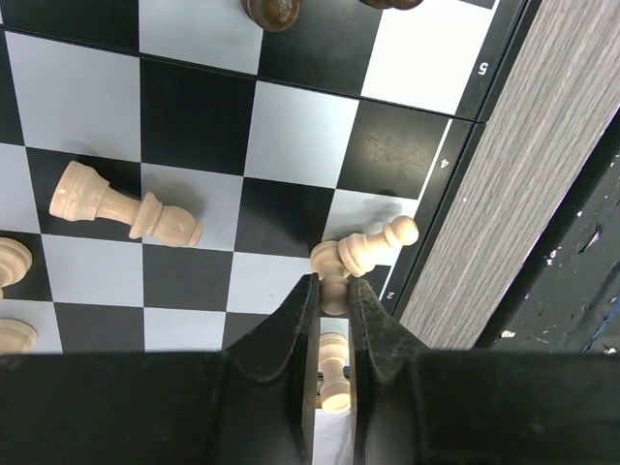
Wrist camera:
Input: Is the surface at [521, 259] nearer to the point the photo was taken from than the surface at [334, 174]? Return a boolean.
Output: False
Input: What's the as-the-crow-flies distance from the surface at [599, 100] to the surface at [521, 259]?
Output: 78 millimeters.
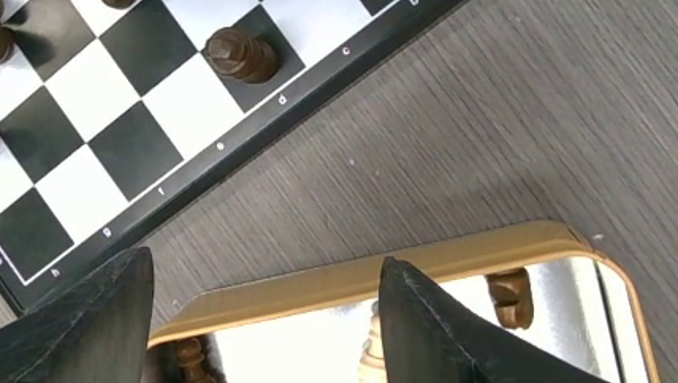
Input: What's the as-the-crow-flies distance from the surface at [124, 19] to the surface at [91, 24]?
Output: 15 millimeters.
